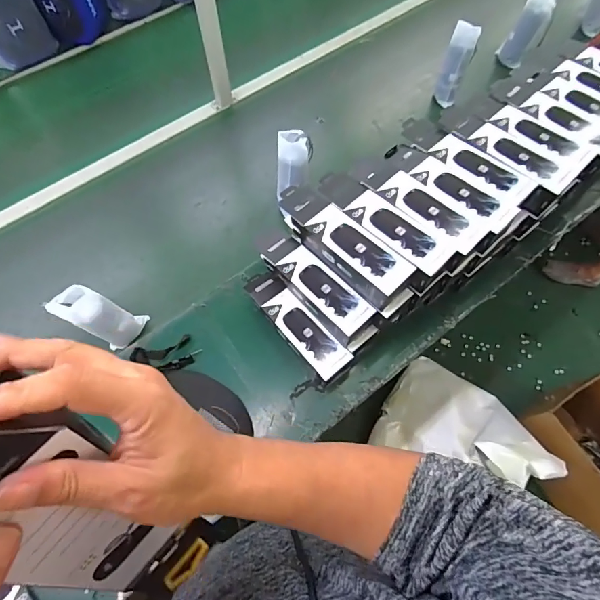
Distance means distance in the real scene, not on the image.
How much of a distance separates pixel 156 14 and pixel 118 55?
0.21 m

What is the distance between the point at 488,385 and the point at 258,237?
112.2 cm

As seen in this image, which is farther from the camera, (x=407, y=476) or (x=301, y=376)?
(x=301, y=376)

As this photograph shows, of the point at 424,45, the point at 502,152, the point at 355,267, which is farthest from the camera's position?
the point at 424,45

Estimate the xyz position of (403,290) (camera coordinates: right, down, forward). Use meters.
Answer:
(0.191, -0.019, 0.736)

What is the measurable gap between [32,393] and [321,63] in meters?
1.40

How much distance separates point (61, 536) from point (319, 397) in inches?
24.41

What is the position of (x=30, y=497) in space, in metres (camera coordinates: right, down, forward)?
(-0.121, 0.088, 0.175)

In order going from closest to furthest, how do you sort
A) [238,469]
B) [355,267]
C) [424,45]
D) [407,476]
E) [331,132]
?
[238,469]
[407,476]
[355,267]
[331,132]
[424,45]

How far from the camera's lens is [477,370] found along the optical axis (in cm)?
160.8

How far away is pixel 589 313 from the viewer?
1719 millimetres

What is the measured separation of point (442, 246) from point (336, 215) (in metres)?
0.20

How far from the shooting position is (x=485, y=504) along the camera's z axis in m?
0.28

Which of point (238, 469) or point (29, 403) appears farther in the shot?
point (238, 469)

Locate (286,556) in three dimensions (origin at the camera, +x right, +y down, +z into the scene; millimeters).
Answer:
(-14, 253, 395)

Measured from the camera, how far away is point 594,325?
1.72 meters

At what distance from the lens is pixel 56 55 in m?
1.31

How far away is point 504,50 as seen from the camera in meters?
1.25

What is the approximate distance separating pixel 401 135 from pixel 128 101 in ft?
3.46

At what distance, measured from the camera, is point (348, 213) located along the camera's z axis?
28.94 inches

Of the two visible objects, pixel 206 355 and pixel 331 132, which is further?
pixel 331 132

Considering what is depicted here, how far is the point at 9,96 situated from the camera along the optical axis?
4.198 ft

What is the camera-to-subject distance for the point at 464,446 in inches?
47.37
